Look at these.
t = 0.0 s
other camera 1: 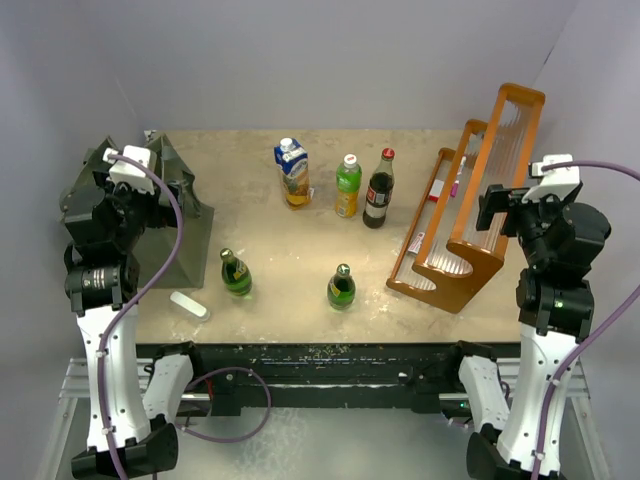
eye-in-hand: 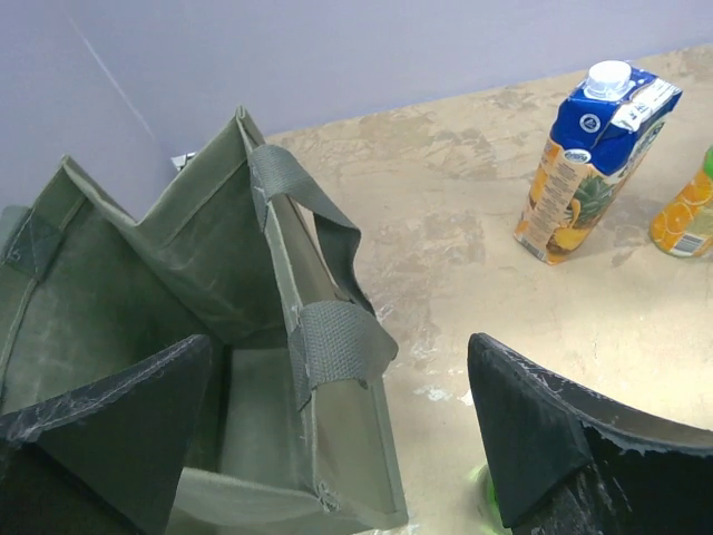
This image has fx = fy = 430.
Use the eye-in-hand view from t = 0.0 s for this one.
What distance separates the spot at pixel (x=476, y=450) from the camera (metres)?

0.44m.

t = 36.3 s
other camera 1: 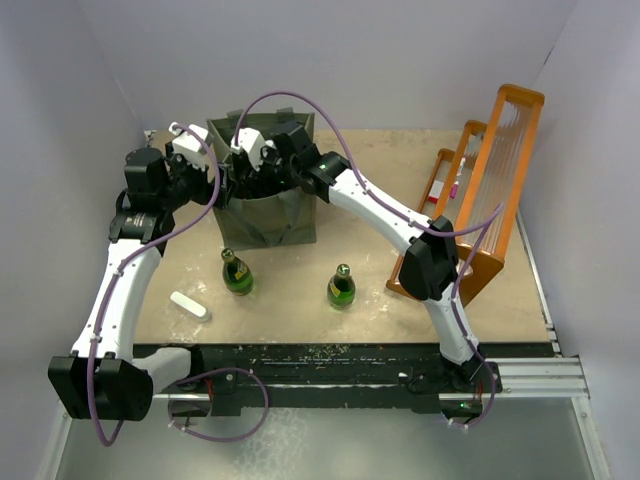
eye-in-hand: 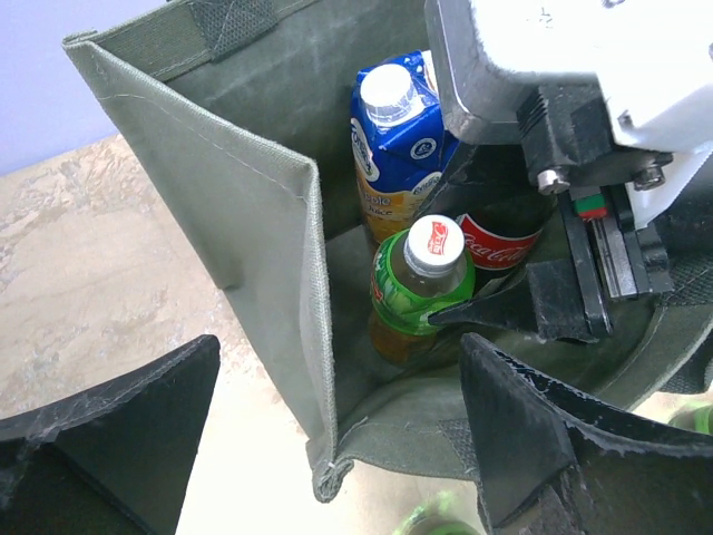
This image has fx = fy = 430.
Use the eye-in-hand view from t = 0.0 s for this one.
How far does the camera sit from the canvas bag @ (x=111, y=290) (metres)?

0.35m.

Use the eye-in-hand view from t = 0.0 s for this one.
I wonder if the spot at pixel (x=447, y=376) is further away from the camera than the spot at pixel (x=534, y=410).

Yes.

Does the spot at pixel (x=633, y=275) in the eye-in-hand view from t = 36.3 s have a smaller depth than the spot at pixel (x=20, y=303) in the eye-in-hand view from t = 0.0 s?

Yes.

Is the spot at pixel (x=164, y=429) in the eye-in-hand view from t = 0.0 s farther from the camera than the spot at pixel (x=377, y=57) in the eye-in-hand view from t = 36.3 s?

No.

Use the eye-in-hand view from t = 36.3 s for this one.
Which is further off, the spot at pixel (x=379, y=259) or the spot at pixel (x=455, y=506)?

The spot at pixel (x=455, y=506).

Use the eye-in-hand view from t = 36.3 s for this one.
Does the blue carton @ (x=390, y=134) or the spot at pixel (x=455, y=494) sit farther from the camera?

The spot at pixel (x=455, y=494).

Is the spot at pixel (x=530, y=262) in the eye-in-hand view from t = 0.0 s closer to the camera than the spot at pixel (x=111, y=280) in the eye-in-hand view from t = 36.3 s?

No.

